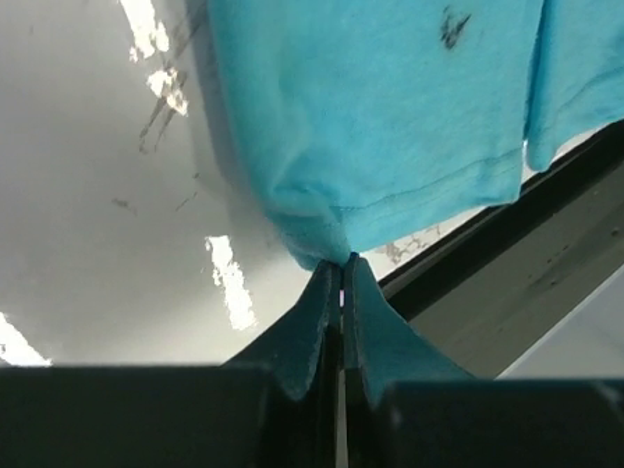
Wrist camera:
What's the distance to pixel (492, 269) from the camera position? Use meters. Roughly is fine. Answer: 0.25
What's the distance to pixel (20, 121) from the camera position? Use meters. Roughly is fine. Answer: 0.10
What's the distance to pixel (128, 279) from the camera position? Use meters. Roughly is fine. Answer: 0.13
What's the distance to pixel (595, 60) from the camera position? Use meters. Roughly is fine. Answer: 0.20
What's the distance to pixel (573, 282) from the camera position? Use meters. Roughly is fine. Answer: 0.32
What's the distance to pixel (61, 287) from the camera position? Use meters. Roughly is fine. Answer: 0.12
